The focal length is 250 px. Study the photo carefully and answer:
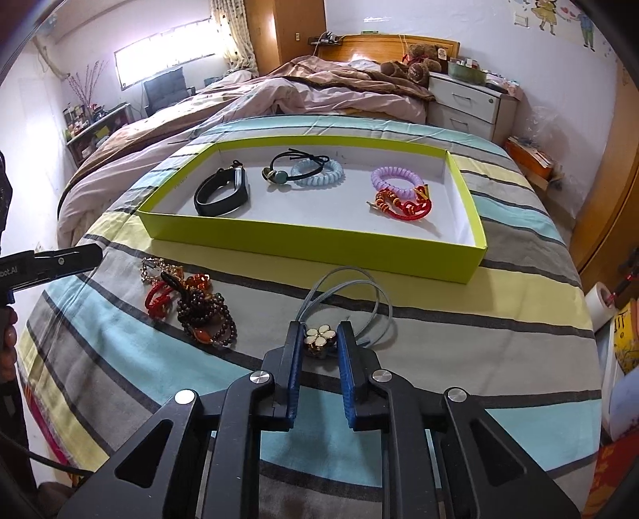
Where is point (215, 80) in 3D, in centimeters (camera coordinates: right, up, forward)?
(-116.0, 212.9, 200.6)

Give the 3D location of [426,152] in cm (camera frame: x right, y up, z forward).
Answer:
(11.3, 12.0, 21.8)

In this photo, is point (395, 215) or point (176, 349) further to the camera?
point (395, 215)

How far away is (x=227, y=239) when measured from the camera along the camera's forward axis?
16.8cm

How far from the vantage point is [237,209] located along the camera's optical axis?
0.209 metres

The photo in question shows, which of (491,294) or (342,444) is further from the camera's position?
(491,294)

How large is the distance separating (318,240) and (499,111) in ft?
4.009

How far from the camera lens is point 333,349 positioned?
121 mm

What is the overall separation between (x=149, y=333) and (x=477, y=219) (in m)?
0.234

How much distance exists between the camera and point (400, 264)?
0.144 m

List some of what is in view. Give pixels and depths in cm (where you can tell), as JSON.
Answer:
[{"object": "white nightstand", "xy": [471, 103], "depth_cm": 78.3}, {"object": "red bracelet", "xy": [403, 205]}, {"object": "purple coil tie", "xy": [393, 181]}, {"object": "black band", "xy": [222, 192]}, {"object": "blue coil tie", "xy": [325, 179]}, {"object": "grey hair tie", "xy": [351, 295]}]

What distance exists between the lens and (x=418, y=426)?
2.09 inches

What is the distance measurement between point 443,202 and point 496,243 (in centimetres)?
6.3

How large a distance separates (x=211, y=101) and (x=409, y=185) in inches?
54.44

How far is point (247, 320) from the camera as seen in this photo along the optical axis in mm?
140

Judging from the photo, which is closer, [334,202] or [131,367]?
[131,367]

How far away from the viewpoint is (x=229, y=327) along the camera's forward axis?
13.5cm

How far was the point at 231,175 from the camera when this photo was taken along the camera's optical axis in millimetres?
238
